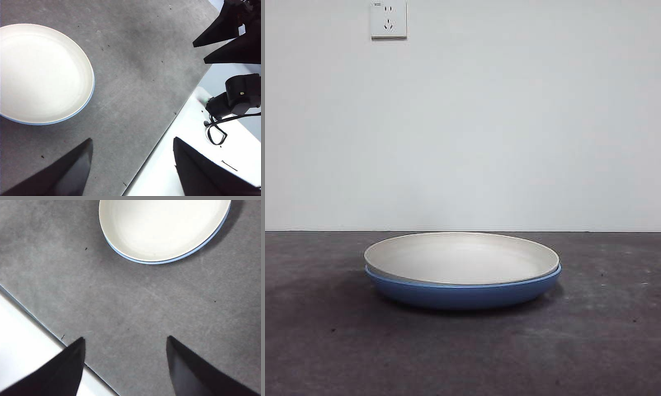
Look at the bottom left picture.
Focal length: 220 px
How much extra depth does the spot at (17, 228) have over the spot at (202, 279)? Use cm. Digits only.
Answer: 15.3
distance camera the white plate at (166, 213)
Use cm. Digits only.
Answer: 35.7
Give me the direct distance from the spot at (2, 217) to the white plate at (166, 213). Use cm. Digits only.
Answer: 37.5
What's the distance to the spot at (144, 331) from the camera position? Use cm. Digits only.
Answer: 32.7
